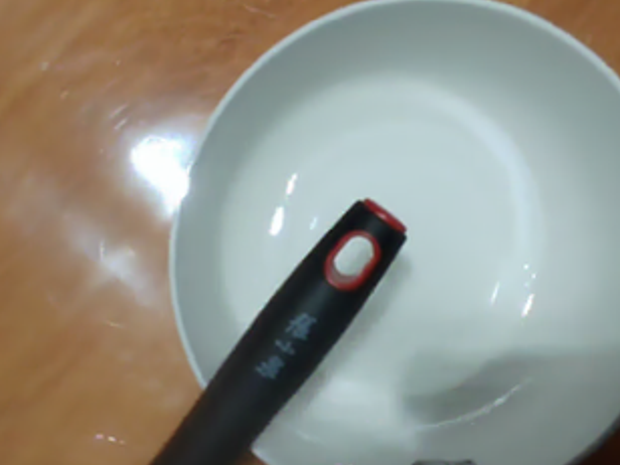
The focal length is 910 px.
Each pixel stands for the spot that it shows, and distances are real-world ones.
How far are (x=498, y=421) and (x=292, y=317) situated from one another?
127 mm

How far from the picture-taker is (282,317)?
0.931 ft

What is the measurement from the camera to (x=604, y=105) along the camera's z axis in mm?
335

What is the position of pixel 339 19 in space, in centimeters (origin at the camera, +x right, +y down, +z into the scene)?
(1.0, -7.4, 32.3)

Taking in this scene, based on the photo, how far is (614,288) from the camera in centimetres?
35.3

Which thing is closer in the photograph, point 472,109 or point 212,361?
point 212,361

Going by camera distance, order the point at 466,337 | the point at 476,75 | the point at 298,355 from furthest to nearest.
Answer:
the point at 466,337 > the point at 476,75 > the point at 298,355

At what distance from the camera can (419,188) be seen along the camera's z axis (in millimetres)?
397

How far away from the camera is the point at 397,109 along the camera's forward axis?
38.8 cm

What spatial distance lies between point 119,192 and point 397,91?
129 millimetres

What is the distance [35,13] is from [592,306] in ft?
0.88

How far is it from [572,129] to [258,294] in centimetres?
14.3

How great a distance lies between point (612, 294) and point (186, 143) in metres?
0.19

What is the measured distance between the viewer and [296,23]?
1.336ft

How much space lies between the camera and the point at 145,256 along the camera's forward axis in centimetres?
40.2

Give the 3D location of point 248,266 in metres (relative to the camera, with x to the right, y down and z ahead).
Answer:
(-0.026, 0.014, 0.383)

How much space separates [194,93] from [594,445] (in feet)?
0.72

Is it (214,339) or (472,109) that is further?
(472,109)

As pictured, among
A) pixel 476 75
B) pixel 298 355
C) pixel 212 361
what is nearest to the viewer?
pixel 298 355

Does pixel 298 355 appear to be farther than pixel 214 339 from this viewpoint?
No

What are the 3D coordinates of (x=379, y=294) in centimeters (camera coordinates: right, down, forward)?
(3.0, 2.7, 39.6)

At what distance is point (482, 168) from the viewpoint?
0.40 m

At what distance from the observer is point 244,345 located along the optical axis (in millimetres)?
290
